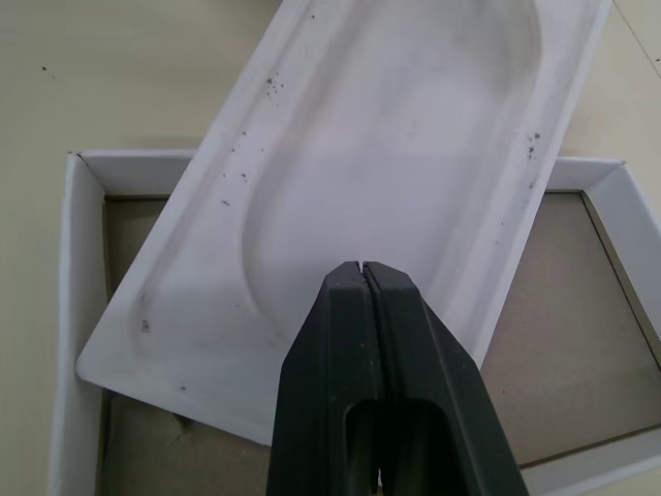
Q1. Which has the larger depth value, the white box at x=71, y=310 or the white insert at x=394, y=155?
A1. Probably the white insert.

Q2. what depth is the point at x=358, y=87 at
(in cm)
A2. Approximately 12.0 centimeters.

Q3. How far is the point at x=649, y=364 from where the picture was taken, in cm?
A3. Estimated at 14.4 centimeters.

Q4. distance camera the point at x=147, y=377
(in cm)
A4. About 8.5 centimeters.

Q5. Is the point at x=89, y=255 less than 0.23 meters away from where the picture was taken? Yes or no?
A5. Yes.

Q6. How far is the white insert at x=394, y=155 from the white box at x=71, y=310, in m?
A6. About 0.090 meters apart.

